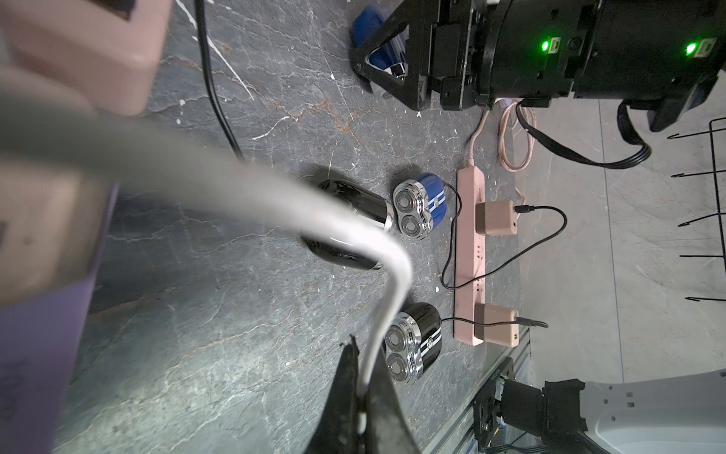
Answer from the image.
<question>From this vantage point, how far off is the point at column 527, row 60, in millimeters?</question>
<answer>Its depth is about 151 mm.</answer>
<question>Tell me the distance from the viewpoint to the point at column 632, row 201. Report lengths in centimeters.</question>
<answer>I'd estimate 56.6 cm.</answer>
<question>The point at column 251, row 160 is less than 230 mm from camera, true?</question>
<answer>yes</answer>
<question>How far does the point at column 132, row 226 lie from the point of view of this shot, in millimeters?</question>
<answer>I'd say 111 mm.</answer>
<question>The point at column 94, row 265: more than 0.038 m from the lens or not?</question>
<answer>yes</answer>
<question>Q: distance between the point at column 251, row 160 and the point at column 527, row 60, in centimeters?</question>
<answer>The distance is about 17.4 cm.</answer>
